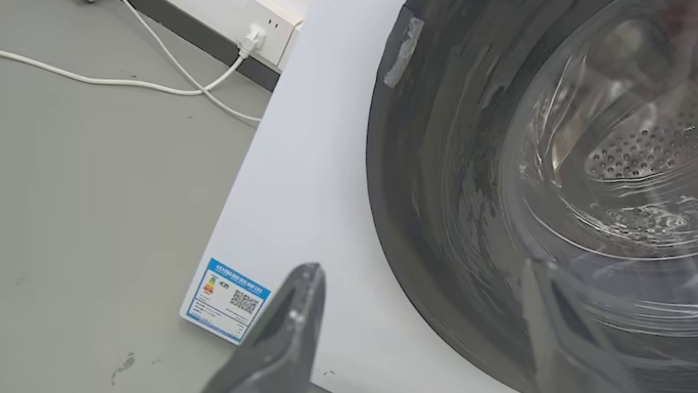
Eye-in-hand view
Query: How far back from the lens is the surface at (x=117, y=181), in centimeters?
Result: about 75.8 cm
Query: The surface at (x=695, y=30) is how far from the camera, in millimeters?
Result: about 321 mm
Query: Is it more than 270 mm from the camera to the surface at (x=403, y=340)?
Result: yes
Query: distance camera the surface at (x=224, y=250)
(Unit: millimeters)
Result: about 519 mm
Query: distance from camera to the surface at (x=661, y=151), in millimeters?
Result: about 384 mm
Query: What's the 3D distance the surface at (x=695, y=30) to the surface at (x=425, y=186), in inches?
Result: about 8.6 in
